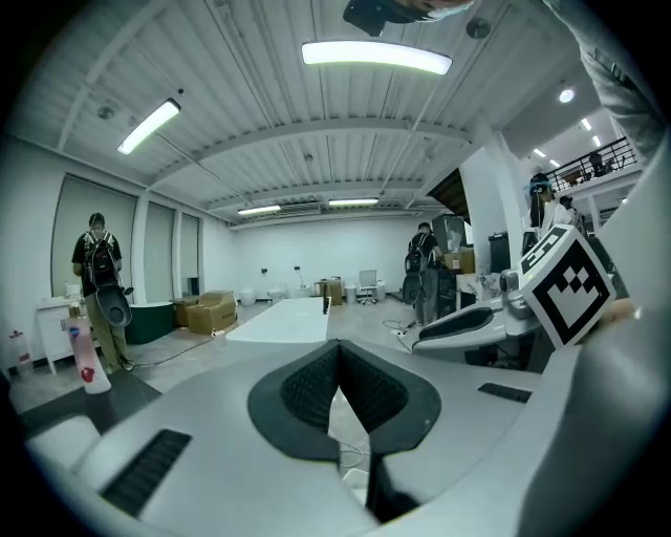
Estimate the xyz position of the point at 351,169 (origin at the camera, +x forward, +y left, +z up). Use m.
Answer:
(2.889, -0.295, 1.890)

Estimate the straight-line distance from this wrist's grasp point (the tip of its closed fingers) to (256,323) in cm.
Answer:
146.8

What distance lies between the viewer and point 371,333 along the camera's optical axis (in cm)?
224.1

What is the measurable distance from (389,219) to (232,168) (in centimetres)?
438.1

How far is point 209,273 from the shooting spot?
12.299 ft

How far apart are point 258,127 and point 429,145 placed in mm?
2624

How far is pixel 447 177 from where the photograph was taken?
9.315 feet

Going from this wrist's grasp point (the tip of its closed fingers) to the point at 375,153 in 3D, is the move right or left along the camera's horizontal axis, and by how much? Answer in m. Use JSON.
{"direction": "right", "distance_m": 0.667}

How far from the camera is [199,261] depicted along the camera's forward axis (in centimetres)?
353.0

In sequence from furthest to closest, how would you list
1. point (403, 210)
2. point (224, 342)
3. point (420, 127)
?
point (403, 210), point (224, 342), point (420, 127)

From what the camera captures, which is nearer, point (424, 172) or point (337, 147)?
point (337, 147)

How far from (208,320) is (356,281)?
3901 millimetres

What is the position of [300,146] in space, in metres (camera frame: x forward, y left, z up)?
(2.121, 0.572, 1.845)

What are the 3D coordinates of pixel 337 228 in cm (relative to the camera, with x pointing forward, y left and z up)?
(489.8, -0.4, 112.8)

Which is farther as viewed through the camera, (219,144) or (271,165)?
(271,165)

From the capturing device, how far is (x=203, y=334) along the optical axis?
2141 mm

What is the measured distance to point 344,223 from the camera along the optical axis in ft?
16.035

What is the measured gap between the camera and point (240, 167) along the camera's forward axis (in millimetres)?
2381

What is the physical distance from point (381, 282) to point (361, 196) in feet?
8.034

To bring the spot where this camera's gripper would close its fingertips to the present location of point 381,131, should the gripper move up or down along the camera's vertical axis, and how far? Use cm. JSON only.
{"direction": "up", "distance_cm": 178.9}

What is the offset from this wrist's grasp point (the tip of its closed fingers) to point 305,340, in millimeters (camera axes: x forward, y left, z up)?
(833, 207, -433)

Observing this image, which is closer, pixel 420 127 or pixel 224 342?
pixel 420 127

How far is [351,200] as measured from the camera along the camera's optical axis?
142.04 inches

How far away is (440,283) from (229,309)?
3.861 meters

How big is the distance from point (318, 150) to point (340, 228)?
2.755 meters

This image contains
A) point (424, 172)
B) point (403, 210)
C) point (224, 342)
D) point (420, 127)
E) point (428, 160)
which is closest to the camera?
point (420, 127)

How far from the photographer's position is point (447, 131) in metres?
1.588
